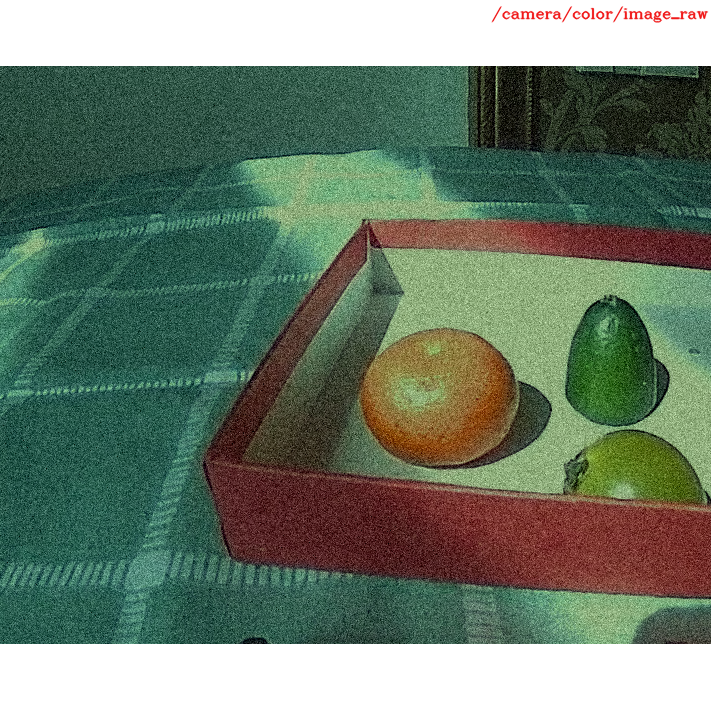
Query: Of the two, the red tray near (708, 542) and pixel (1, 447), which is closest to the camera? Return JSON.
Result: {"estimate": "red tray near (708, 542)"}
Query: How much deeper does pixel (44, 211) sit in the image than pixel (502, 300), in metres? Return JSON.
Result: {"estimate_m": 0.247}
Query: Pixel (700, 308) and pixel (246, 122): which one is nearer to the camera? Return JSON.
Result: {"estimate": "pixel (700, 308)"}
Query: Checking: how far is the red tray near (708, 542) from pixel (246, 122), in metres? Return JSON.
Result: {"estimate_m": 0.770}
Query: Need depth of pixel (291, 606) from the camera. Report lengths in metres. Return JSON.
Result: {"estimate_m": 0.179}
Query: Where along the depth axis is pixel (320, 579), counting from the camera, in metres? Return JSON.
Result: {"estimate_m": 0.187}
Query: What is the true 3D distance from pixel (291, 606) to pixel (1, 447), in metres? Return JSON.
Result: {"estimate_m": 0.144}
